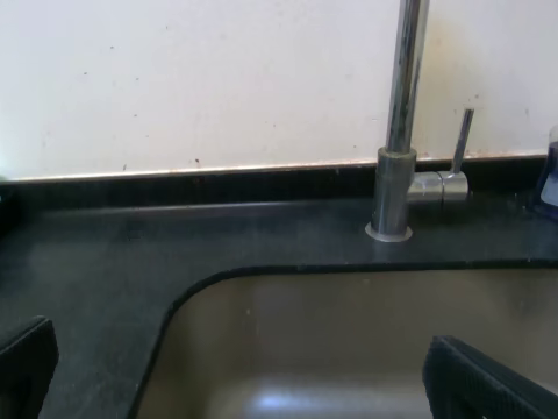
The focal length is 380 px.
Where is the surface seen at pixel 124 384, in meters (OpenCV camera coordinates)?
(-0.112, 0.128, 0.265)

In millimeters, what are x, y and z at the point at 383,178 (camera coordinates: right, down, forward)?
(104, -31, 398)

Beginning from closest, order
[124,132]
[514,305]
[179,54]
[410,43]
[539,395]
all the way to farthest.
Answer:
[539,395] → [410,43] → [514,305] → [179,54] → [124,132]

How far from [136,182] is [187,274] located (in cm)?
17.7

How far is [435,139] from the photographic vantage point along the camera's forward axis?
1.645ft

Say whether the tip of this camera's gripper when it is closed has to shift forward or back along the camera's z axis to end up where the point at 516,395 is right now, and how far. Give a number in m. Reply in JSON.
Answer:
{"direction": "back", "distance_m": 0.024}

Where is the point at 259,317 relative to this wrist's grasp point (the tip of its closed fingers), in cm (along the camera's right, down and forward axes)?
(-1.1, 7.7, 30.1)

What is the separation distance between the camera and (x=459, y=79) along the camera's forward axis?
1.546 feet

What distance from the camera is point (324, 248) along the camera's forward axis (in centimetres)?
41.2

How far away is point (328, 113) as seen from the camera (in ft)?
1.55

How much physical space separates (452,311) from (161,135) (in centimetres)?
38.9

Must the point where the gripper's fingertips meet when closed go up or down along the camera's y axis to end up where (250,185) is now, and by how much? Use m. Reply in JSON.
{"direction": "up", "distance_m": 0.066}

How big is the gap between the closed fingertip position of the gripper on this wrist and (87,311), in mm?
296

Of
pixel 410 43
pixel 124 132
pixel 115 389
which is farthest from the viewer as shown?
pixel 124 132

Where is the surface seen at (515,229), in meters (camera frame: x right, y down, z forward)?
(0.255, 0.022, 0.439)

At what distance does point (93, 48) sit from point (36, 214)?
241 mm

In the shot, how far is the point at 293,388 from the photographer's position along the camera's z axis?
0.41 meters

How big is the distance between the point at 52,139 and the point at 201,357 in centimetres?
34.2

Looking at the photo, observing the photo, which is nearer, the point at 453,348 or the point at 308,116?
the point at 453,348

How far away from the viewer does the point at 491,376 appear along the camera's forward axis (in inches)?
3.09

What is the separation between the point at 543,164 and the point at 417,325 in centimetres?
26.6

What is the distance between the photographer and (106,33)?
0.42 metres

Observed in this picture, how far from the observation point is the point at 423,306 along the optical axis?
0.40m

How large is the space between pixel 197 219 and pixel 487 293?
0.33 m

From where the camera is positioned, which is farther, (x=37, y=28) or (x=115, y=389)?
(x=37, y=28)

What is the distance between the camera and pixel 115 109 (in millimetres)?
458

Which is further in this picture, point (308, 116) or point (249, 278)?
point (308, 116)
